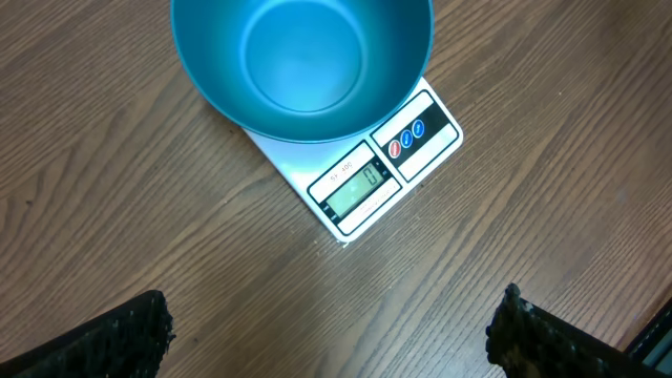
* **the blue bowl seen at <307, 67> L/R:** Left
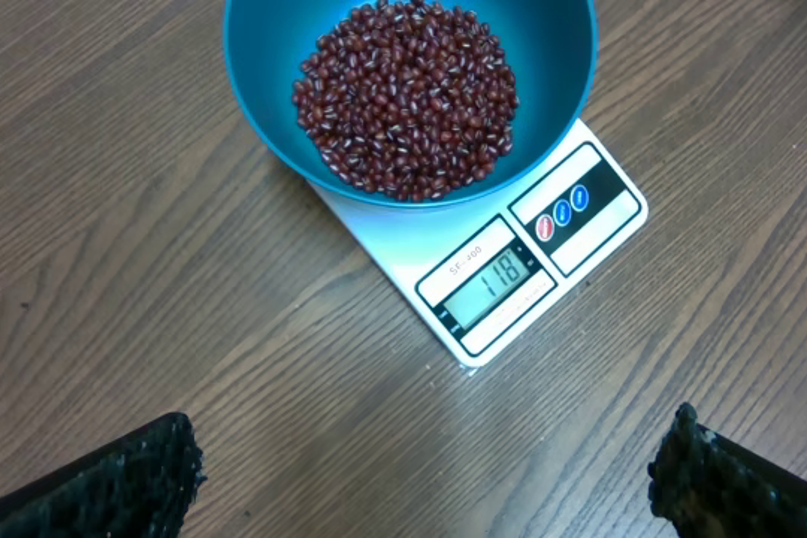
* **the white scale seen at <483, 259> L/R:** Right
